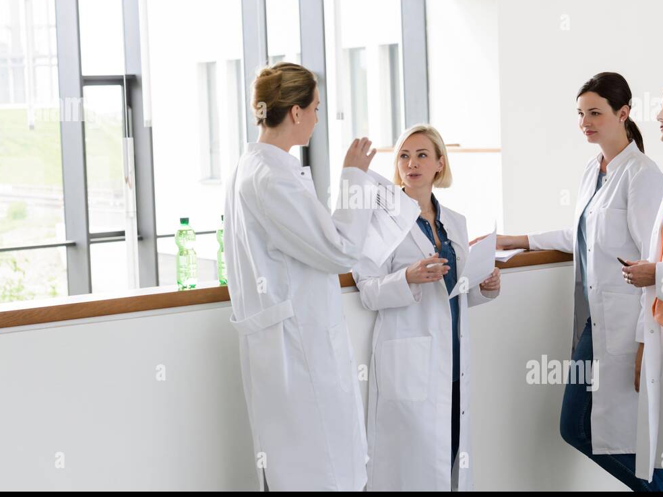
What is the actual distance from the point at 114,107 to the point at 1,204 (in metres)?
1.13

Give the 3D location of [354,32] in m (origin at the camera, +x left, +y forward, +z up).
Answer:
(-0.22, 9.56, 2.06)

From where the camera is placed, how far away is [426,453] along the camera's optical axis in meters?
2.87

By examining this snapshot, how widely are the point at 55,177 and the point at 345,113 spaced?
270 cm

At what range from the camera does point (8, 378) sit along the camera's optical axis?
2.44m

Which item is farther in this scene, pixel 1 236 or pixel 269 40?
pixel 269 40

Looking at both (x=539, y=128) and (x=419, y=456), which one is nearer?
(x=419, y=456)

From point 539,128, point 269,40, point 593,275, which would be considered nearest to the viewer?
point 593,275

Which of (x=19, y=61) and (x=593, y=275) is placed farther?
(x=19, y=61)

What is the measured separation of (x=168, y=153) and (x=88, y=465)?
20.4 feet

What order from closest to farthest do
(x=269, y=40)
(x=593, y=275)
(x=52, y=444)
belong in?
(x=52, y=444) → (x=593, y=275) → (x=269, y=40)

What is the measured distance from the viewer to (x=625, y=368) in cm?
311

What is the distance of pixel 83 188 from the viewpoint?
7.70 meters

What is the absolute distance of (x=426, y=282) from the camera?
2.83 meters

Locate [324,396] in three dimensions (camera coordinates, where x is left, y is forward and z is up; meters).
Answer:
(0.02, 2.58, -0.38)

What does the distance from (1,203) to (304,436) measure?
570cm

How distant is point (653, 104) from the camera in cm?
518

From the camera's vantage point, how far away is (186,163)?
28.4 ft

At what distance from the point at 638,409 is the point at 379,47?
22.6ft

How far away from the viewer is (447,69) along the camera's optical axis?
884 cm

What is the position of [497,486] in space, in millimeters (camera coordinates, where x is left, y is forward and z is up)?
(-539, 3263, -772)

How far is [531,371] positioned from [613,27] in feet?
8.90
